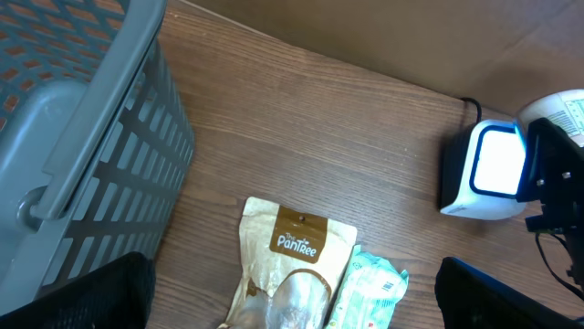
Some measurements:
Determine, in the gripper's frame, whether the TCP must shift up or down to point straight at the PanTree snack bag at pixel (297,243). Down
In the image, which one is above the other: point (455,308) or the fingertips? The fingertips
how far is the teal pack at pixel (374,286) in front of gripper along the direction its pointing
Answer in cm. About 19.7 centimeters
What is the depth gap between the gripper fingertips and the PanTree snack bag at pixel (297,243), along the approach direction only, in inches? About 8.6 inches
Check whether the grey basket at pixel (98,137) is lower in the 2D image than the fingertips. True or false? False
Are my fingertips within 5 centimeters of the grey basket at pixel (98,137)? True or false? False
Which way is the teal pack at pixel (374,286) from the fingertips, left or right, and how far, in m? Right 0.103 meters
